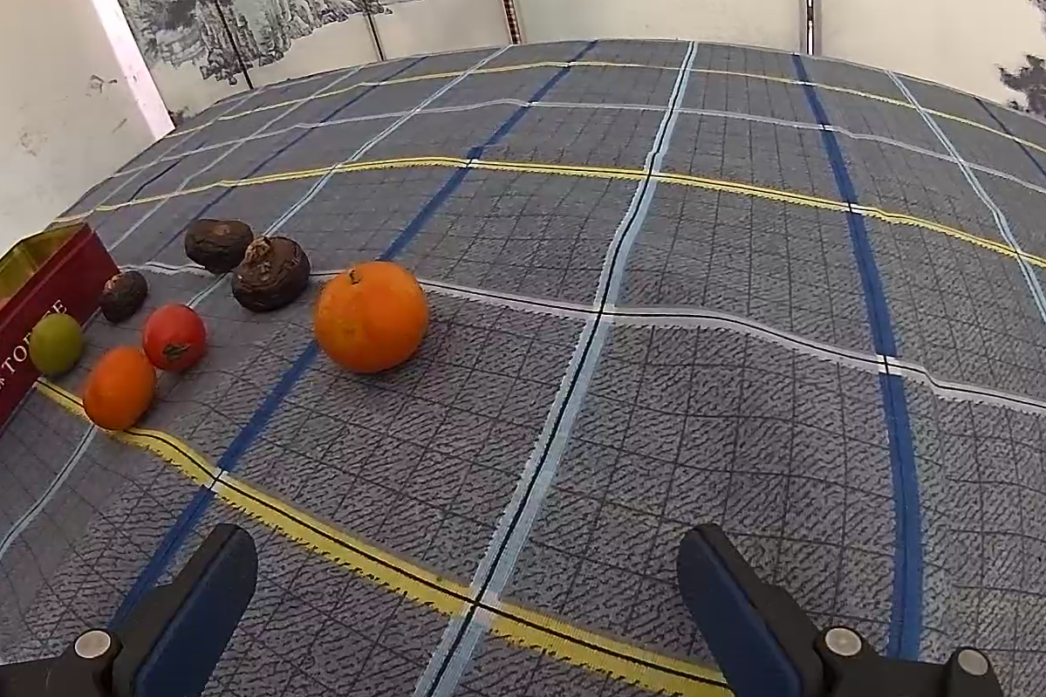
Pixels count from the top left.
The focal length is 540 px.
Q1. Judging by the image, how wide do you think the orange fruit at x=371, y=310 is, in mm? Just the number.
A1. 39

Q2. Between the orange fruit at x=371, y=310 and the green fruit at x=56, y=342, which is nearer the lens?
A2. orange fruit

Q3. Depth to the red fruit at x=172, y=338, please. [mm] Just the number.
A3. 207

